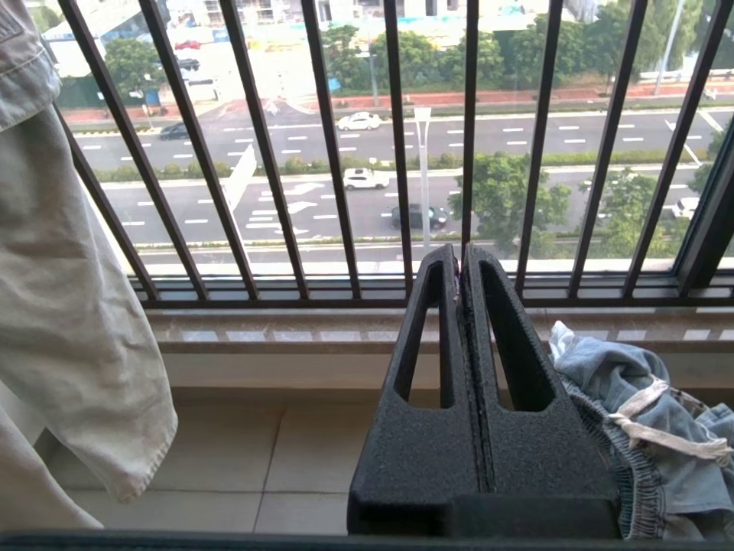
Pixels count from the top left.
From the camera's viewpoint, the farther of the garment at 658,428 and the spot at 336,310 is the spot at 336,310.
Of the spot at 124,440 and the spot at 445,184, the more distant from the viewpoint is the spot at 445,184.
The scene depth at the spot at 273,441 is 133.8 cm.
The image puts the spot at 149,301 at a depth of 127.8 cm.
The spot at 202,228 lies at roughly 116.8 cm from the camera.
